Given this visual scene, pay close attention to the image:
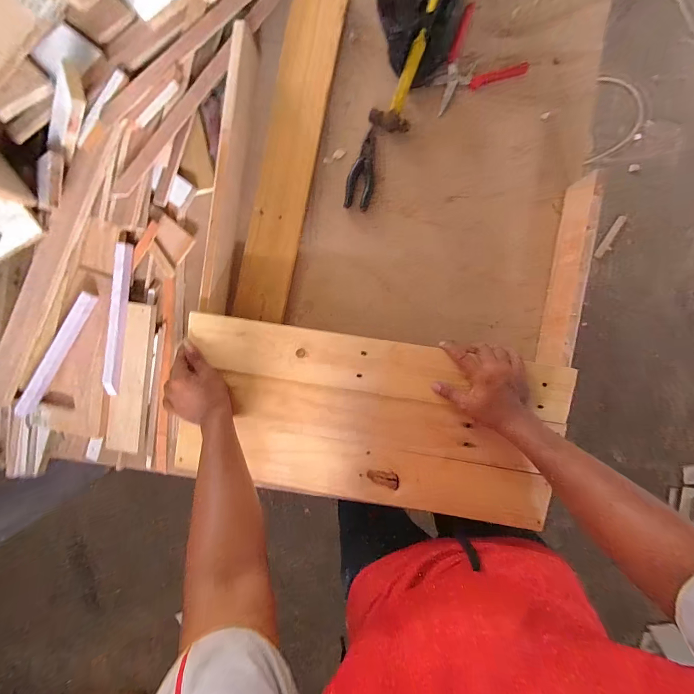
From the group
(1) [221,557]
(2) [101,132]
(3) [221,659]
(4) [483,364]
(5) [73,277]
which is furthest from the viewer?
(5) [73,277]

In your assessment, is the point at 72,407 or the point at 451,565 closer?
the point at 451,565

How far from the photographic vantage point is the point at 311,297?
646 mm

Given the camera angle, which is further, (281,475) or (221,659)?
(281,475)

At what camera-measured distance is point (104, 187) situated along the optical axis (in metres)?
0.602

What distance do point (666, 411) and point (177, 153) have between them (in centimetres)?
202.5

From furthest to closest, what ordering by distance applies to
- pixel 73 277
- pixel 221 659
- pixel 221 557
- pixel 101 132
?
pixel 73 277 > pixel 101 132 > pixel 221 557 > pixel 221 659

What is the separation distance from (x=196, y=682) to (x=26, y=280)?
0.725 m

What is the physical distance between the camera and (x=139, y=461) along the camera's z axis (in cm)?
67.6

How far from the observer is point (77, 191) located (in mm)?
588

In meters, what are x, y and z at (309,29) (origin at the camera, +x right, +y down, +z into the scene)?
(-0.068, -0.577, 0.599)

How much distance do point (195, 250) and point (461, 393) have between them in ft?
1.830

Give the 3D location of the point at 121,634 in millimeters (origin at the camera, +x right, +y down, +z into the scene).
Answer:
(-1080, 1374, 1577)

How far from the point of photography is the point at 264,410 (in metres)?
0.566

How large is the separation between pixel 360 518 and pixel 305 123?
2.931 feet

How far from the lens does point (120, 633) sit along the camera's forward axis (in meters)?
1.576

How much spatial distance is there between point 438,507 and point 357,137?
0.693 meters

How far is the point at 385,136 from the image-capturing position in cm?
62.1

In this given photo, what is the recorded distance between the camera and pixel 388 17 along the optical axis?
57.2cm

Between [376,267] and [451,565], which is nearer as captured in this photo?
[451,565]

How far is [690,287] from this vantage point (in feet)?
4.285

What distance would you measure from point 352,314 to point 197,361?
0.291 m

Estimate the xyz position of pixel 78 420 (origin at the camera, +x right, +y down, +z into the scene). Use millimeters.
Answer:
(-526, 144, 646)
